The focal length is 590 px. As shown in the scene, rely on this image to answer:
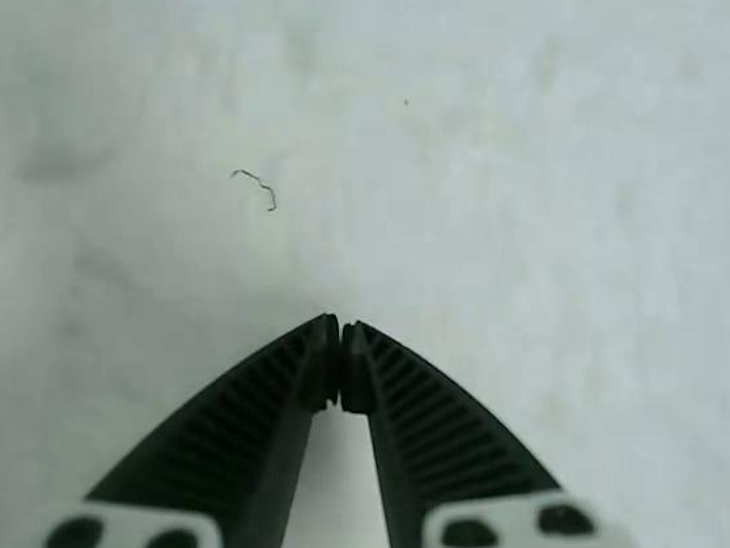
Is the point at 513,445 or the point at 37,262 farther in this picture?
the point at 37,262

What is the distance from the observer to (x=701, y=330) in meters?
0.134

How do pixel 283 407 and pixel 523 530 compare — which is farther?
pixel 283 407

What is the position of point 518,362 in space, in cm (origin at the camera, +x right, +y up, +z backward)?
(3.5, -2.0, -13.5)

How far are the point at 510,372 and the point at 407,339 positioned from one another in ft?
0.081

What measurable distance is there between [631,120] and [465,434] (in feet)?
0.294

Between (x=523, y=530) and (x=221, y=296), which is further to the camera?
(x=221, y=296)

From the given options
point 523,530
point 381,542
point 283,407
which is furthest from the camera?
point 381,542

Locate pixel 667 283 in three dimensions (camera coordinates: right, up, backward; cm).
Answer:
(7.0, -0.2, -13.5)

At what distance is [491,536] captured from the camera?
0.252 feet

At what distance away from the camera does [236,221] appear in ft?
0.465

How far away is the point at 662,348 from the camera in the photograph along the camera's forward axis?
13.4 cm

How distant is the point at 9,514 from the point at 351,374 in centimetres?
8.7

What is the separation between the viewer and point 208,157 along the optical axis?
143 millimetres

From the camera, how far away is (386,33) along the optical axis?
0.474 feet

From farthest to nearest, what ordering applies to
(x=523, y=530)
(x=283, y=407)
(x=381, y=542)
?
1. (x=381, y=542)
2. (x=283, y=407)
3. (x=523, y=530)

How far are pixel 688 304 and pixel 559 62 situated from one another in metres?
0.065

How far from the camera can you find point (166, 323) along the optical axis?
140 mm

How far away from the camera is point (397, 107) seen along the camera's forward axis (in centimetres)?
14.2

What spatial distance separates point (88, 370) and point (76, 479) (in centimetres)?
2.5

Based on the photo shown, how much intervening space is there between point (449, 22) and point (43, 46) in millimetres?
101

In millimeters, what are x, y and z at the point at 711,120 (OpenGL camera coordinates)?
(82, 36, -139)

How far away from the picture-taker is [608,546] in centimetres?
7.5
